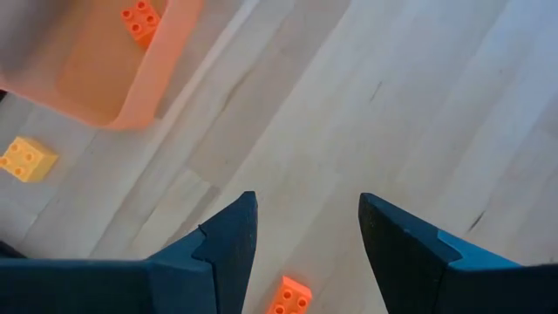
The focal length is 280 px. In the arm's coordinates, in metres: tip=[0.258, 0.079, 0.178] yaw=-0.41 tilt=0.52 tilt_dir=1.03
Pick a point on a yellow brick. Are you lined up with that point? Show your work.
Yellow brick: at (28, 160)
Going straight down, the gripper lands at: (279, 208)
Offset right in the picture ≈ -0.247 m
Offset up in the picture ≈ 0.047 m
Picture right, in the arm's axes = (cos(yaw), sin(yaw)) = (cos(-0.41), sin(-0.41)) = (0.917, -0.399)
Picture up, in the arm's axes = (-sin(yaw), cos(yaw)) = (0.399, 0.917)
Move = offset right × picture right + offset up × picture up = -0.247 × (0.917, -0.399) + 0.047 × (0.399, 0.917) = (-0.208, 0.142) m
New position = tip + move = (0.258, 0.079) + (-0.208, 0.142) = (0.050, 0.221) m
Distance to move = √((-0.208)² + 0.142²) = 0.252 m
Lined up (within 0.02 m)? 0.252 ≥ 0.02, so no
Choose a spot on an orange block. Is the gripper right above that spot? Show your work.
Orange block: at (140, 17)
Going straight down, the gripper lands at: (279, 208)
Offset right in the picture ≈ -0.140 m
Offset up in the picture ≈ 0.186 m
Picture right, in the arm's axes = (cos(yaw), sin(yaw)) = (cos(-0.41), sin(-0.41)) = (0.917, -0.399)
Picture up, in the arm's axes = (-sin(yaw), cos(yaw)) = (0.399, 0.917)
Move = offset right × picture right + offset up × picture up = -0.140 × (0.917, -0.399) + 0.186 × (0.399, 0.917) = (-0.054, 0.226) m
New position = tip + move = (0.258, 0.079) + (-0.054, 0.226) = (0.204, 0.305) m
Distance to move = √((-0.054)² + 0.226²) = 0.232 m
Lined up (within 0.02 m)? 0.232 ≥ 0.02, so no
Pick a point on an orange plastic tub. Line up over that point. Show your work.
Orange plastic tub: at (76, 65)
Going straight down, the gripper lands at: (279, 208)
Offset right in the picture ≈ -0.213 m
Offset up in the picture ≈ 0.147 m
Picture right, in the arm's axes = (cos(yaw), sin(yaw)) = (cos(-0.41), sin(-0.41)) = (0.917, -0.399)
Picture up, in the arm's axes = (-sin(yaw), cos(yaw)) = (0.399, 0.917)
Move = offset right × picture right + offset up × picture up = -0.213 × (0.917, -0.399) + 0.147 × (0.399, 0.917) = (-0.137, 0.220) m
New position = tip + move = (0.258, 0.079) + (-0.137, 0.220) = (0.121, 0.299) m
Distance to move = √((-0.137)² + 0.220²) = 0.259 m
Already lined up (within 0.02 m)? 0.259 ≥ 0.02, so no
